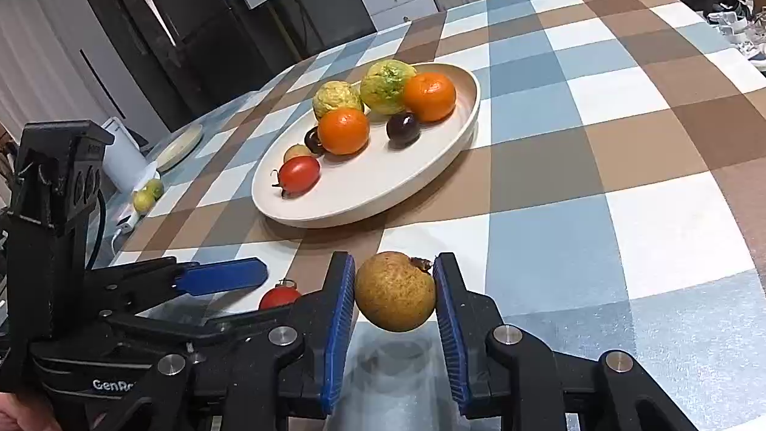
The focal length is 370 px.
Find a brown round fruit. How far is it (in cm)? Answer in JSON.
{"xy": [395, 292], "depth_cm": 11.1}
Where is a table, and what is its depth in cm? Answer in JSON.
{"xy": [649, 143], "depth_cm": 18.4}
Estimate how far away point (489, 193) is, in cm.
21.5
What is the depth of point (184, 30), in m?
2.041
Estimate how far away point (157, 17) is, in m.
2.094
